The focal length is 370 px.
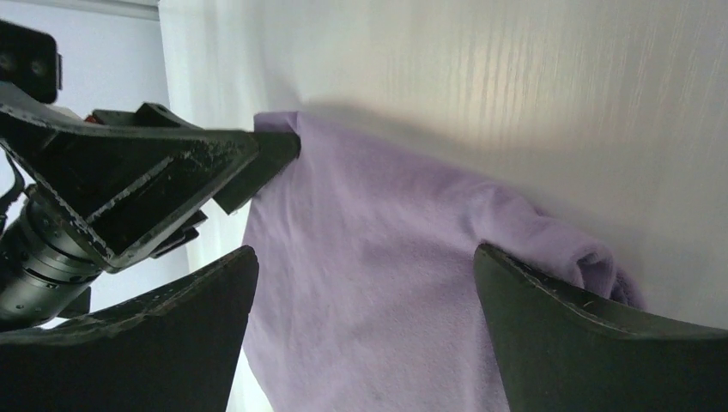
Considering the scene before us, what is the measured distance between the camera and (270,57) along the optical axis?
28.2 cm

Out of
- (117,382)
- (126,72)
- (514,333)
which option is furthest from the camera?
(126,72)

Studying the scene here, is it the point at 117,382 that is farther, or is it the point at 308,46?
the point at 308,46

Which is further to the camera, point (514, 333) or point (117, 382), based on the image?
point (514, 333)

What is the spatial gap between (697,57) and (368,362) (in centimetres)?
18.9

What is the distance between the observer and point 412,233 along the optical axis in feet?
0.569

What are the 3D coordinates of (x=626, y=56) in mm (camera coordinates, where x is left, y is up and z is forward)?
(-75, 43, 105)

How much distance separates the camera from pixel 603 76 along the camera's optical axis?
111 millimetres

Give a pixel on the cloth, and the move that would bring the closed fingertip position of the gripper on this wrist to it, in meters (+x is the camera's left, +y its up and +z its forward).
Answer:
(377, 291), offset (-0.006, -0.028, 0.049)

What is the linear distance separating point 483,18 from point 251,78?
22.9cm

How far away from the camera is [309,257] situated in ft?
0.832

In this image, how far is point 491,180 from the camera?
14.5cm

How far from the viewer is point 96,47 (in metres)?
0.602

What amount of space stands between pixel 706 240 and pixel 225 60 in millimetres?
377

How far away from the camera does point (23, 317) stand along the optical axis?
220 millimetres

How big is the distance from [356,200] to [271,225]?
0.110m

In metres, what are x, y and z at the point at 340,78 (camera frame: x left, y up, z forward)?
(0.016, 0.075, 0.216)

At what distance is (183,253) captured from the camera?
748mm
